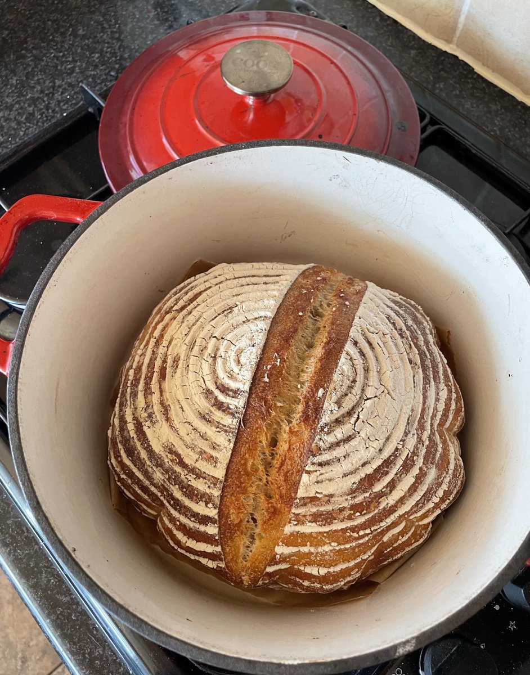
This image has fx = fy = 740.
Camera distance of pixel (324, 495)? 18.6 in
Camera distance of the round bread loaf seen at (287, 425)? 19.0 in
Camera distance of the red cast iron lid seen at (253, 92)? 20.9 in
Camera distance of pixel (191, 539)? 19.1 in
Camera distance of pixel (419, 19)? 27.1 in
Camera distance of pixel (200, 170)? 20.1 in
